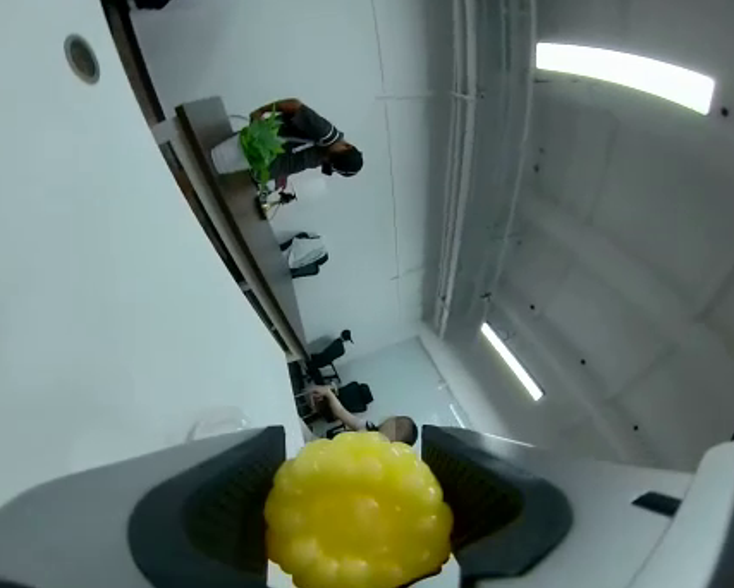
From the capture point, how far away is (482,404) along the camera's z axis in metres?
3.728

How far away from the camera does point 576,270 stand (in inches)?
106.03

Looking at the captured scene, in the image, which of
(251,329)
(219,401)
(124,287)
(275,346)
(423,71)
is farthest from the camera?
(423,71)

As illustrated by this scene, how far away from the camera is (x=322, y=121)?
1.451 metres

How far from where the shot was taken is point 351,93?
2204mm

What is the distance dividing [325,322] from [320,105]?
9.935ft

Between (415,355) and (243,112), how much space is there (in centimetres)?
425.5

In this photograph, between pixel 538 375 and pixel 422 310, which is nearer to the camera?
pixel 538 375

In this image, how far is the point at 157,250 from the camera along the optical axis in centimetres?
27.8

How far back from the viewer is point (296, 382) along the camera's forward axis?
12.592 ft

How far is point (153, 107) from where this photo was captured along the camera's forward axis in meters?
1.613

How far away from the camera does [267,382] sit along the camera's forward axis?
0.545m

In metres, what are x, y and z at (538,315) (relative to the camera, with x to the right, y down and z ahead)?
(2.551, 0.312, 3.496)

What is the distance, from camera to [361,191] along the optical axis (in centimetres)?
296.0

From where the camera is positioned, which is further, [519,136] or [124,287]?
[519,136]

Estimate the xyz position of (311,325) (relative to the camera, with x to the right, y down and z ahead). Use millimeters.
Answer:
(-880, 513, 4081)

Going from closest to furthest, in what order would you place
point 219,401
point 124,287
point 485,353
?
1. point 124,287
2. point 219,401
3. point 485,353

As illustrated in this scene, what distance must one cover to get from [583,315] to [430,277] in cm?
237.4

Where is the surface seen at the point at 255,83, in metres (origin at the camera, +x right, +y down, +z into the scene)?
(-0.973, -1.901, 1.835)

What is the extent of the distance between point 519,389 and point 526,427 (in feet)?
2.064

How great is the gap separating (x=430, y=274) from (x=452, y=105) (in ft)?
8.576

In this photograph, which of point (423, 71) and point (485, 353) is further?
point (485, 353)

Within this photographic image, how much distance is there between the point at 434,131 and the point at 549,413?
4.350m
